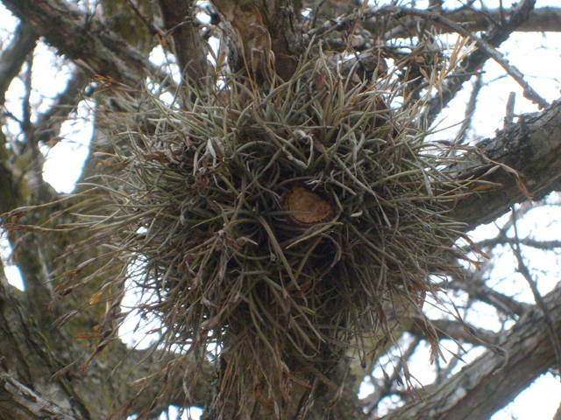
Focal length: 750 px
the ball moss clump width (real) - 180 millimeters.
